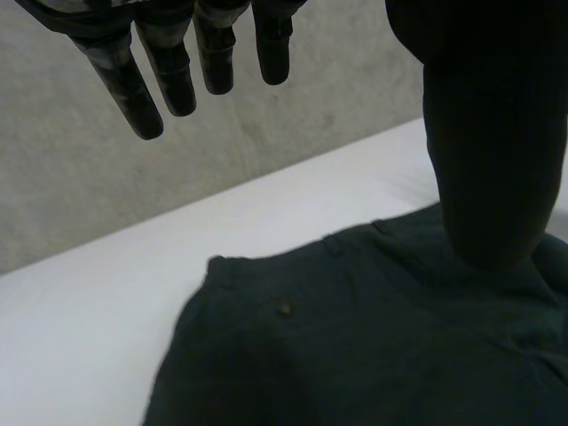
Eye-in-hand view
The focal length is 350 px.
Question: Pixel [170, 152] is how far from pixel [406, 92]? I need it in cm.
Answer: Approximately 57.5 cm.

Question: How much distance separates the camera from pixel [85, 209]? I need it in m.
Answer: Maybe 0.657 m.

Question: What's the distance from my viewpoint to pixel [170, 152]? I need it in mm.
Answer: It's roughly 680 mm from the lens.

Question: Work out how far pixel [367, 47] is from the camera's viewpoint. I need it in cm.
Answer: It's about 76.2 cm away.

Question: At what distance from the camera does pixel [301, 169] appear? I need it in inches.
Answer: That's 29.7 in.

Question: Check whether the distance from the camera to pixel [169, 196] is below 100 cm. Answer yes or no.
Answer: Yes.

